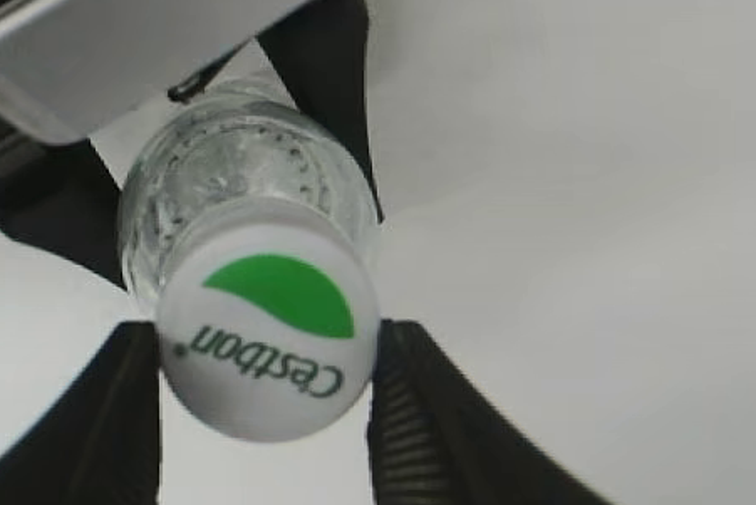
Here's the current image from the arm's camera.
Hooking the bottle located at [248, 212] and towing it rightward across the picture would take it which way, toward the centre or away from the centre?
=> toward the centre
Would the bottle located at [248, 212] have a smaller row number than the white cap located at [267, 307] in an image array where row 0 is the top?
=> yes
